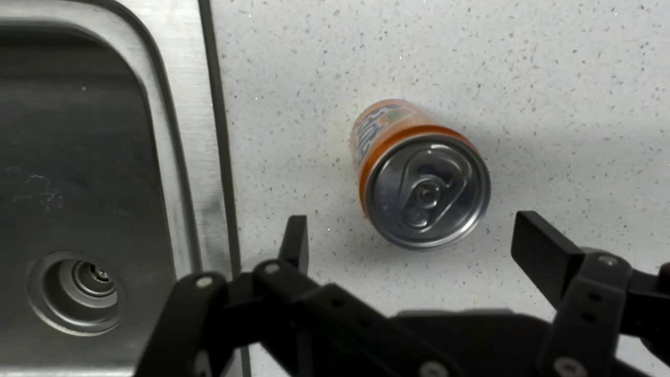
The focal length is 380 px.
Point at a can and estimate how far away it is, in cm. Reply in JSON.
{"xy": [424, 179], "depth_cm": 16.0}
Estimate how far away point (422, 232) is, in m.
0.168
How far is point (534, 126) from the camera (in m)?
0.259
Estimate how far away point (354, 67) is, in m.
0.243
